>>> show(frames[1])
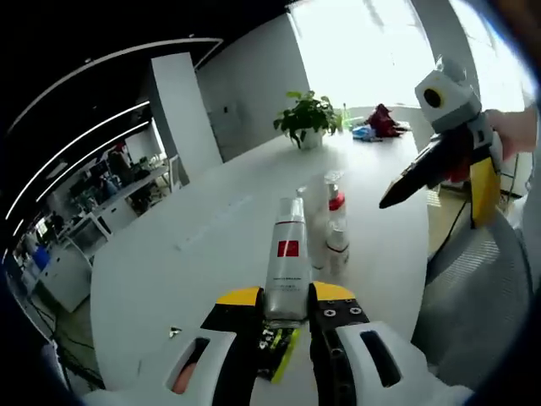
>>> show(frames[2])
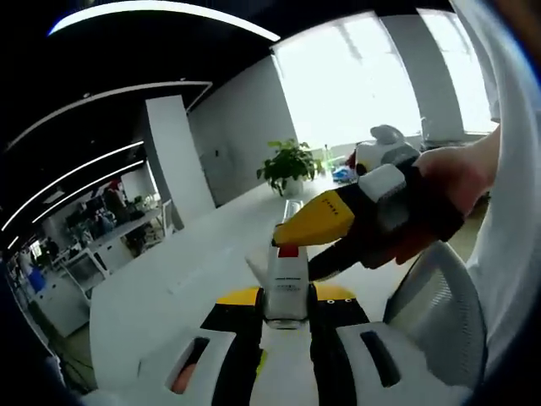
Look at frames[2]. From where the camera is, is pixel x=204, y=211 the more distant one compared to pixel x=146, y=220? Yep.
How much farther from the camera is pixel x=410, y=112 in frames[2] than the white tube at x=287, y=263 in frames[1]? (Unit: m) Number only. 1.385
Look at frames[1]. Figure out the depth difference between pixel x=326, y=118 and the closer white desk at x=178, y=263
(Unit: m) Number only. 0.440
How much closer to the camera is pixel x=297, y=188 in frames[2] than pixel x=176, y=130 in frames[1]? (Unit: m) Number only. 1.235
